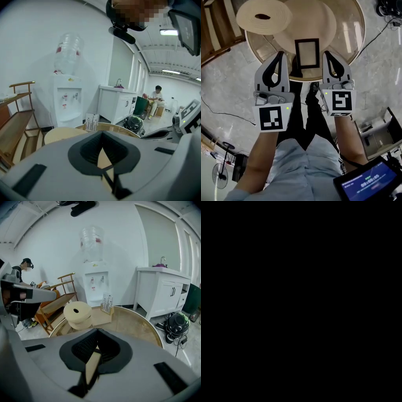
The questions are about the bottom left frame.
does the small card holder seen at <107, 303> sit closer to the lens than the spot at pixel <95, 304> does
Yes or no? yes
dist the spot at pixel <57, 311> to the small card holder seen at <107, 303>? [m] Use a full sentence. The small card holder seen at <107, 303> lies at a distance from the spot at pixel <57, 311> of about 1.072 m.
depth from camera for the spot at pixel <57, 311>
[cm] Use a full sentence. In camera coordinates, the spot at pixel <57, 311> has a depth of 100.2 cm.
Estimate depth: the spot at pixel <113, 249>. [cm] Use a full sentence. Relative to the camera, the spot at pixel <113, 249> sits at a depth of 72.2 cm.
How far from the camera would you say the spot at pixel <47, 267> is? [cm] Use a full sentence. The z-distance from the camera to the spot at pixel <47, 267> is 89.7 cm.
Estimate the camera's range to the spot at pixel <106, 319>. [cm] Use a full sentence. The spot at pixel <106, 319> sits 42.8 cm from the camera.
